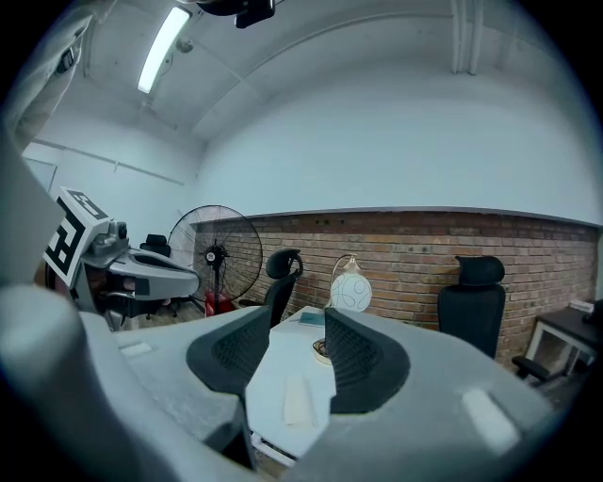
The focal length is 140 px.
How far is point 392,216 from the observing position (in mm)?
819

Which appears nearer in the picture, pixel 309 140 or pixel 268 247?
pixel 309 140

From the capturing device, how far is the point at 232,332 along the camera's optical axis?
0.061 metres

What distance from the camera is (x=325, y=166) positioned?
941mm

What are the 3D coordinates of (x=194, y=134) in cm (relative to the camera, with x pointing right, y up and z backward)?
(-200.2, 199.8, -197.3)

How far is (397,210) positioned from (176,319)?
8.983 ft

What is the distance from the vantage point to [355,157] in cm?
83.4

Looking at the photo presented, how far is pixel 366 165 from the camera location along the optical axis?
79.8 centimetres

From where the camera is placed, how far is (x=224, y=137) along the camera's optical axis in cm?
188.3

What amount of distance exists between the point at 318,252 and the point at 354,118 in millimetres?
1071

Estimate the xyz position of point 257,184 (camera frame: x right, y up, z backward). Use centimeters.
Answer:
(-40.2, 52.4, -127.7)

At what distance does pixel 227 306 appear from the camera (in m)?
1.394

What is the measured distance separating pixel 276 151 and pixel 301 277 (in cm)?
115.1

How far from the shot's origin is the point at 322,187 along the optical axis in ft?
3.077

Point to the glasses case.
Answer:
[296,399]

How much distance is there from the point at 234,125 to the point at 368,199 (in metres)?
2.354

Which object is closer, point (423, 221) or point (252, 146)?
point (423, 221)

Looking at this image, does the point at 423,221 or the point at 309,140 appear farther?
the point at 309,140
